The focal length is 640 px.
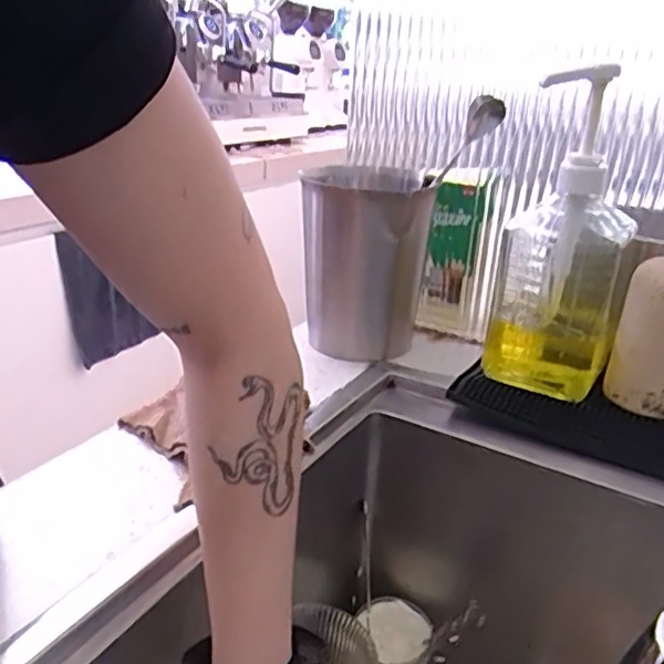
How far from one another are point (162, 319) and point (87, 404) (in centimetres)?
142.5

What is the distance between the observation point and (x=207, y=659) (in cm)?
36.8

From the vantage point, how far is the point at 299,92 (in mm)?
2437

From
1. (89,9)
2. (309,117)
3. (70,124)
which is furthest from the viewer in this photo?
(309,117)

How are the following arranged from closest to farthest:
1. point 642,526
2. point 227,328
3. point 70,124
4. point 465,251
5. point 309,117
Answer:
point 70,124, point 227,328, point 642,526, point 465,251, point 309,117

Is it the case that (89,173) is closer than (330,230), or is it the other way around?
(89,173)

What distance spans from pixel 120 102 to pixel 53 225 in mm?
1294

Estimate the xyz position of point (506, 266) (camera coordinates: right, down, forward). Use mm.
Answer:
(153, -58, 559)

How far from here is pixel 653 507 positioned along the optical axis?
485 mm

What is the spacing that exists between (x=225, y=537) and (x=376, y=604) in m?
0.330

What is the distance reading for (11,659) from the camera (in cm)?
31.9

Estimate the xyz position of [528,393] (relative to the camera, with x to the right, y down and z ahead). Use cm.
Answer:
(18.1, 5.7, 58.6)

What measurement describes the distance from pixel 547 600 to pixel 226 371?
45.6 centimetres

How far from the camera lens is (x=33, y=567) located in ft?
1.251

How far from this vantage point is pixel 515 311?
56.8 cm

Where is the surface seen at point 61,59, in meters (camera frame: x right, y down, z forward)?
(-0.101, -0.102, 0.237)

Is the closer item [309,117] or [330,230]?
[330,230]

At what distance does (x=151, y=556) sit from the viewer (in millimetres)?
393

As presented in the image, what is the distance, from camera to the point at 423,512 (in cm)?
65.4

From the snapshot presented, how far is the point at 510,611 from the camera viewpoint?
63.3 cm

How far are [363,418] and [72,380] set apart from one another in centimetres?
114.3

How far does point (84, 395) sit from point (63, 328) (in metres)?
0.214

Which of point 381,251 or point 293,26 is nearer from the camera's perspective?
point 381,251
